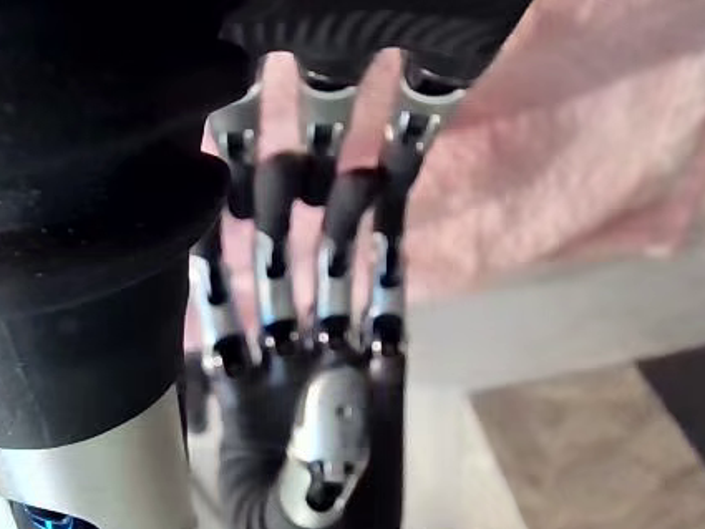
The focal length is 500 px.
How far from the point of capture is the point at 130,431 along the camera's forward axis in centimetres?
6.9

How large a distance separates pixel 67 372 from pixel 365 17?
0.238 ft

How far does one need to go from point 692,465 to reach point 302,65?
1.626 feet

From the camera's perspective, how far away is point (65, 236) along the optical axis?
5.0 centimetres

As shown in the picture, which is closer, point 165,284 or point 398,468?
point 165,284

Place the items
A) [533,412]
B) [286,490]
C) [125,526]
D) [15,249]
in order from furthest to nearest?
[533,412] > [286,490] > [125,526] > [15,249]

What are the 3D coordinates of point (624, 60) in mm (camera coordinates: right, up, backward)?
(132, 100, -266)

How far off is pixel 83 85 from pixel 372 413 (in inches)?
6.49

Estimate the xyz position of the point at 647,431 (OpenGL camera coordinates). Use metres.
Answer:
(0.258, -0.148, -0.489)

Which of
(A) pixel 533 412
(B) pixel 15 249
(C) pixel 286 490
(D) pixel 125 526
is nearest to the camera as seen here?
(B) pixel 15 249

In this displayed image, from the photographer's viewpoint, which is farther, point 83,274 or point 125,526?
point 125,526

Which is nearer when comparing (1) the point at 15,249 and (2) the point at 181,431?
(1) the point at 15,249

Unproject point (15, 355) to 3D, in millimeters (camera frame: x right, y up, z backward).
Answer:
(-39, -11, -54)

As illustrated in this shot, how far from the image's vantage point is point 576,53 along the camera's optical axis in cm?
25.7

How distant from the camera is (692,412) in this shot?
0.50 meters

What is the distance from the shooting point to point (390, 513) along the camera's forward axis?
21.0cm

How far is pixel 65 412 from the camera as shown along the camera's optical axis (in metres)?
0.06

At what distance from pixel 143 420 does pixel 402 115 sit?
120mm

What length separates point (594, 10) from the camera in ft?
0.79

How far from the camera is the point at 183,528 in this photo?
0.09m

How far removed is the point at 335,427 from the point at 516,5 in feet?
0.41

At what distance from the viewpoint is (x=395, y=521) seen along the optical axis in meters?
0.21
